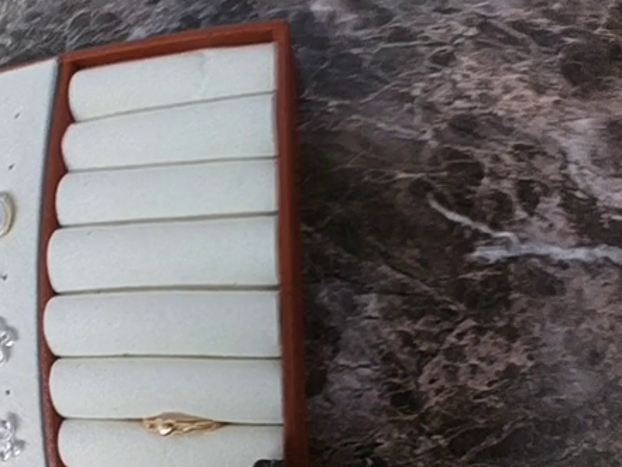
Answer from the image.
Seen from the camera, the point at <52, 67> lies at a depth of 11.3 cm.
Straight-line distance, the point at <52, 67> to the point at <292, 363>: 9.9 cm.
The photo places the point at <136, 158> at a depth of 10.7 cm.
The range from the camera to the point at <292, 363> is 9.7 cm.
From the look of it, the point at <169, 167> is 10.6 cm from the camera.
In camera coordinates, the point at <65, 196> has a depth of 10.6 cm.
